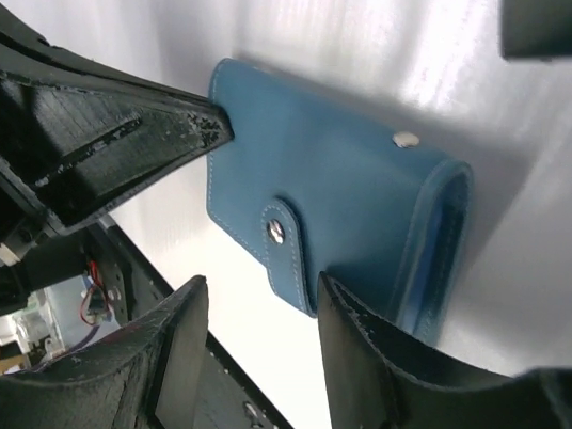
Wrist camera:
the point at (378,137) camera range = 4.5 in
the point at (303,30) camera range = 5.4 in
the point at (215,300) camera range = 9.8 in
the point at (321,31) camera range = 5.2 in
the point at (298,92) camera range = 5.3 in
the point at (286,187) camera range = 5.6 in
